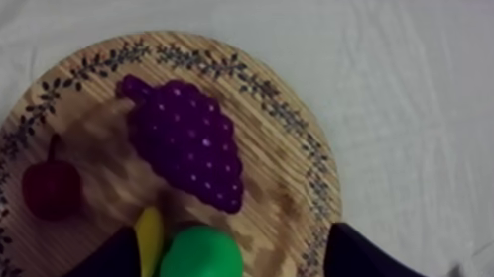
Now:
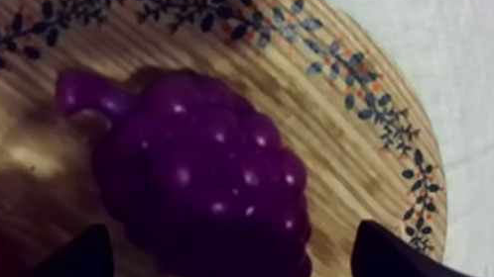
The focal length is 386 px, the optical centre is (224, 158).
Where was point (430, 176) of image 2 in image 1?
[320, 150]
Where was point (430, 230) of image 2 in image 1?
[326, 186]
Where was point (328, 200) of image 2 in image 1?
[256, 162]
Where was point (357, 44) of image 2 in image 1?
[266, 76]
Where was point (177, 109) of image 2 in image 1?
[177, 92]
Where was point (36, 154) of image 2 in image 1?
[98, 126]
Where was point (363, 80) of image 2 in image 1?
[271, 95]
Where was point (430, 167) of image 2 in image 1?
[319, 145]
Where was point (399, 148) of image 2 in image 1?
[296, 133]
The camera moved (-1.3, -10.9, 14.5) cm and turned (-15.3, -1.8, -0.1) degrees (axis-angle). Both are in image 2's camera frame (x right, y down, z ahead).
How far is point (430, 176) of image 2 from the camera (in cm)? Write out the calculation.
Match in image 1: (320, 150)
Lens distortion: too large to triangulate
Depth by eye: about 19.0 cm
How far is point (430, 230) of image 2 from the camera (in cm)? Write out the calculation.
Match in image 1: (326, 186)
Lens distortion: too large to triangulate
Depth by eye: about 19.9 cm
